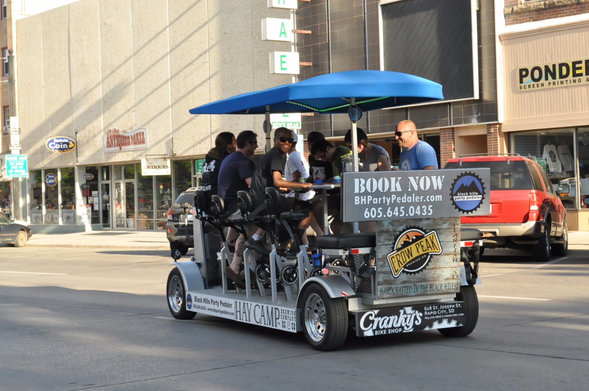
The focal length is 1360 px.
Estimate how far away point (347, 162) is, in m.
13.82
